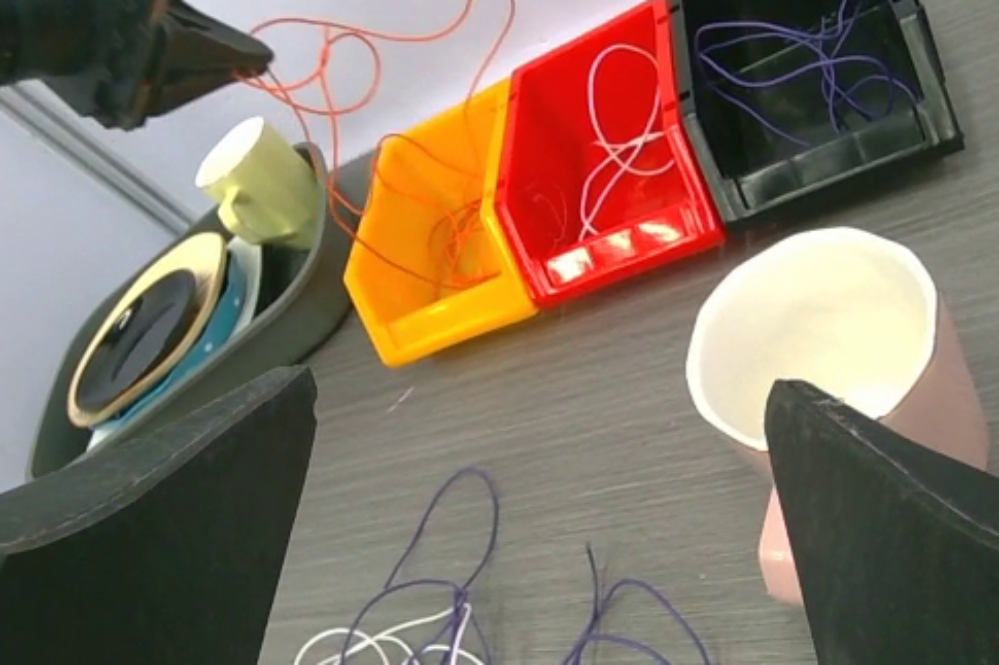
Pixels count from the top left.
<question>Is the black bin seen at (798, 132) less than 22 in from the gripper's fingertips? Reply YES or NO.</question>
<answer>YES</answer>
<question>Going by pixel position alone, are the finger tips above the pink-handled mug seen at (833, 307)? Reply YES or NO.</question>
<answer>NO</answer>
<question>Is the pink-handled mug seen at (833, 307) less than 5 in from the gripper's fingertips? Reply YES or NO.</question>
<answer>NO</answer>
